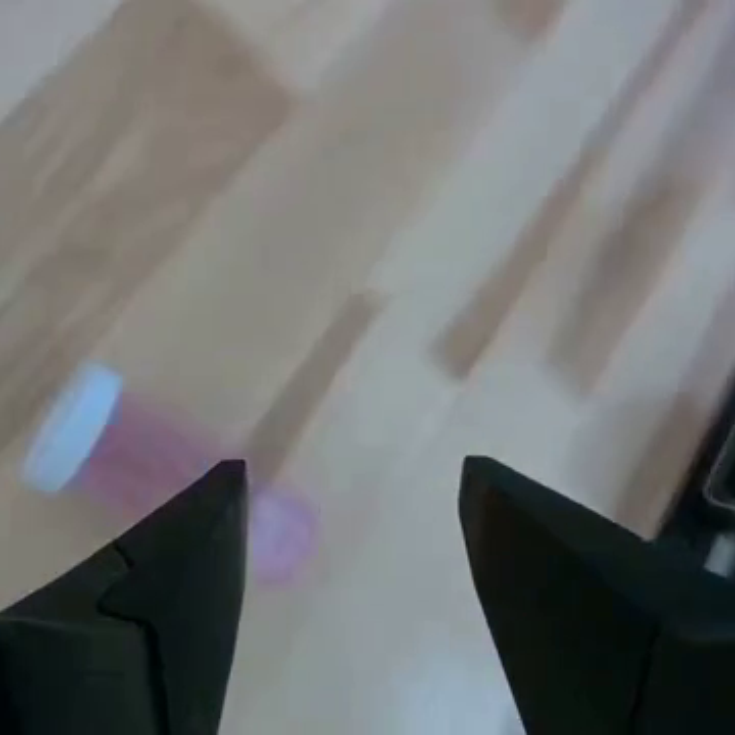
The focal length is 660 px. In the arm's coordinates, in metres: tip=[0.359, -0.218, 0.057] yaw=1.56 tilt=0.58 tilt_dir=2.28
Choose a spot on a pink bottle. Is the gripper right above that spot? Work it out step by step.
Pink bottle: at (152, 460)
Spot straight below the gripper: (216, 454)
Offset right in the picture: about -0.017 m
Offset up in the picture: about 0.000 m
Picture right, in the arm's axes = (cos(yaw), sin(yaw)) = (cos(1.56), sin(1.56)) = (0.011, 1.000)
Picture up, in the arm's axes = (-sin(yaw), cos(yaw)) = (-1.000, 0.011)
Move = offset right * picture right + offset up * picture up = -0.017 * (0.011, 1.000) + 0.000 * (-1.000, 0.011) = (0.000, -0.017) m
Goal = tip + move = (0.359, -0.218) + (0.000, -0.017) = (0.359, -0.235) m
Distance to move = sqrt(0.000^2 + (-0.017)^2) = 0.017 m
Lined up (within 0.02 m)? 0.017 < 0.02, so yes
